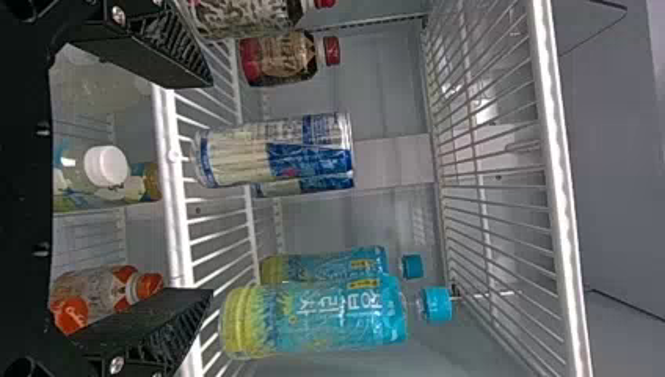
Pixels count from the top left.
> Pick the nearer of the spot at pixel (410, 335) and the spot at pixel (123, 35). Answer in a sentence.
Pretty sure it's the spot at pixel (123, 35).
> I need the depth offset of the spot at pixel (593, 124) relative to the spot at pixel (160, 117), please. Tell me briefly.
By about 21.5 cm.
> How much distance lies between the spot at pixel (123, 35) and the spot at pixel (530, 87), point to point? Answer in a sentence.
It comes to 61.9 cm.
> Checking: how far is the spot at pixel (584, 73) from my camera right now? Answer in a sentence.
It's 47.4 cm away.
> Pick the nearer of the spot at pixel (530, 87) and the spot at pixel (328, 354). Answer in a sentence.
The nearer one is the spot at pixel (328, 354).
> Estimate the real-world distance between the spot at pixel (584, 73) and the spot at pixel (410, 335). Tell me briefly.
Best guess: 43.6 cm.
